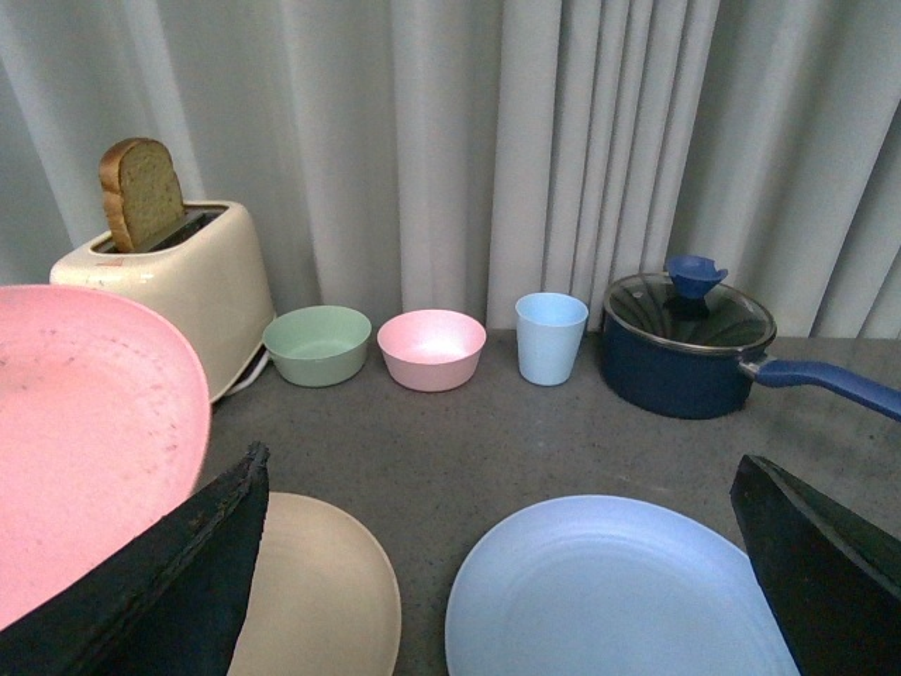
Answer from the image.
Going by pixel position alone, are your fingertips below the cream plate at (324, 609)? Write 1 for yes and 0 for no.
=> 0.
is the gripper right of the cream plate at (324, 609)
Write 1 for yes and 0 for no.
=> 1
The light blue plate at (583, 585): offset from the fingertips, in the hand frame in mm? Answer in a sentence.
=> Reaching the light blue plate at (583, 585) means the fingers travel 84mm right, 271mm down and 178mm forward.
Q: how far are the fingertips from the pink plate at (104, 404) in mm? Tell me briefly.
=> Distance from the fingertips to the pink plate at (104, 404): 232mm.
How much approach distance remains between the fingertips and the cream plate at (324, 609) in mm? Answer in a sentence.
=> Along where the gripper points, the separation between its tips and the cream plate at (324, 609) is 154mm.
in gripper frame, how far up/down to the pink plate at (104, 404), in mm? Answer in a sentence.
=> In the gripper frame, the vertical correction needed to align with the pink plate at (104, 404) is 84mm down.
